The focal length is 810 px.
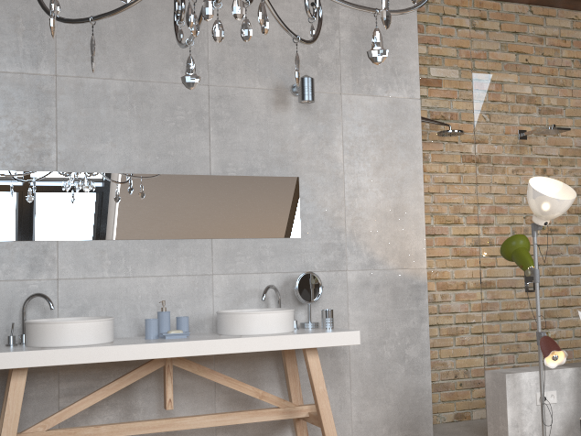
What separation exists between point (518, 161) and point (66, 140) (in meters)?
2.64

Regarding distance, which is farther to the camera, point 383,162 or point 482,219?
point 383,162

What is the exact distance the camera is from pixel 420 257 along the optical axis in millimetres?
5296

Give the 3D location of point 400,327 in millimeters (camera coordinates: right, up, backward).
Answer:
(709, -706, -5206)

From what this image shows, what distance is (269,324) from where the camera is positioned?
4418mm

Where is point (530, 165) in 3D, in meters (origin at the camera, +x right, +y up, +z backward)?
(1.47, 0.32, -4.89)

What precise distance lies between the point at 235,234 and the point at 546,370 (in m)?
1.98

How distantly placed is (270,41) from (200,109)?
2.08 ft

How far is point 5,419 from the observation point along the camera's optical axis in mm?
3922

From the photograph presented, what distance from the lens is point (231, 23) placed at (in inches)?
196

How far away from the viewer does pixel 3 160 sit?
4.47 m

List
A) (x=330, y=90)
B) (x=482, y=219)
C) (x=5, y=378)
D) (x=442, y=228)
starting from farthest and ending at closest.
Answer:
(x=442, y=228) > (x=330, y=90) > (x=482, y=219) > (x=5, y=378)

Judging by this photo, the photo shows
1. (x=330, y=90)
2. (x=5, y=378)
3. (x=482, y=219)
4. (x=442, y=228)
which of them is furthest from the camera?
(x=442, y=228)

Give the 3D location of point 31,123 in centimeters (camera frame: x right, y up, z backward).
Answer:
(-142, 52, -454)

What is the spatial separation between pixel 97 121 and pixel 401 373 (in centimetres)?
243

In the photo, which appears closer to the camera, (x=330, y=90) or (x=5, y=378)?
(x=5, y=378)

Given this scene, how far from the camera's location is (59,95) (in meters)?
4.60

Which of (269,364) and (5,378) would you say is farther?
(269,364)

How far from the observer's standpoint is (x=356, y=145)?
5200 millimetres

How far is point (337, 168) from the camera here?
514 cm

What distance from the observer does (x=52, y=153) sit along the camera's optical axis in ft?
15.0

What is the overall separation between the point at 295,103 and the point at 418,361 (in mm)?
1837

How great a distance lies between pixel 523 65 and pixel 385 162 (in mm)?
1054
